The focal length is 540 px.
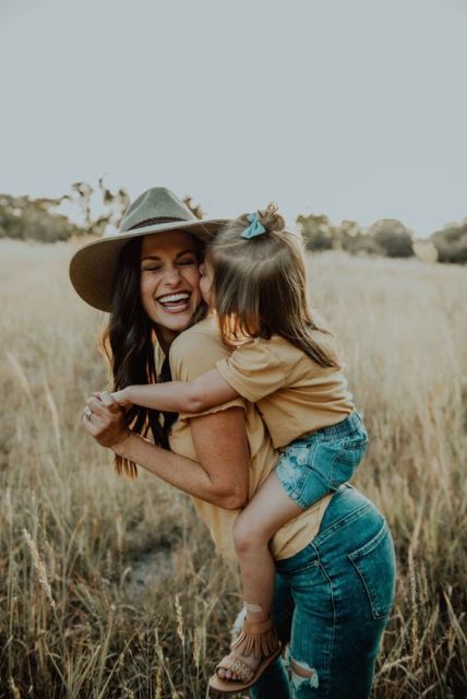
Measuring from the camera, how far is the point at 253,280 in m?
1.52

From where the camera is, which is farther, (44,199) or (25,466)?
(44,199)

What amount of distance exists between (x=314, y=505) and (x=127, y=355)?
0.80 metres

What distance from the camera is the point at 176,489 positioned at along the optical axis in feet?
11.0

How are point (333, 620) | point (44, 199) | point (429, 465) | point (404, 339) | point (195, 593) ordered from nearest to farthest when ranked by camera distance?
point (333, 620), point (195, 593), point (429, 465), point (404, 339), point (44, 199)

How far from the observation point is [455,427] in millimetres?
3053

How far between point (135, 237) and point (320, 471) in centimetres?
97

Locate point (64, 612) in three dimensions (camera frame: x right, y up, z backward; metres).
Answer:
(-0.74, -1.15, -2.39)

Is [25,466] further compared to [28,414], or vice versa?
[28,414]

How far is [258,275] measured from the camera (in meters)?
1.52

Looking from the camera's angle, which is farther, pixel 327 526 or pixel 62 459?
pixel 62 459

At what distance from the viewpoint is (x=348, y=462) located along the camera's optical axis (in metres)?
1.53

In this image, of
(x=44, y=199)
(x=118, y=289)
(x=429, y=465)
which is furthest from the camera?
(x=44, y=199)

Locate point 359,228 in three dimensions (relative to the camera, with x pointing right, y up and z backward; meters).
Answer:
(5.55, 5.31, -23.91)

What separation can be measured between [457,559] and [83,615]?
1.72 m

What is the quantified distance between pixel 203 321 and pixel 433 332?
4329mm

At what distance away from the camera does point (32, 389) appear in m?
5.07

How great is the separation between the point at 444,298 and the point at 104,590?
449 cm

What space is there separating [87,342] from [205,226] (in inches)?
170

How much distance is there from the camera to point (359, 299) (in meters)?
7.33

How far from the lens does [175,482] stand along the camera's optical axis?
4.94 ft

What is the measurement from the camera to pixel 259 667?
1.52 m

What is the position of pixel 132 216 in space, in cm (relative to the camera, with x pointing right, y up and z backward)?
(-34, 45, -183)
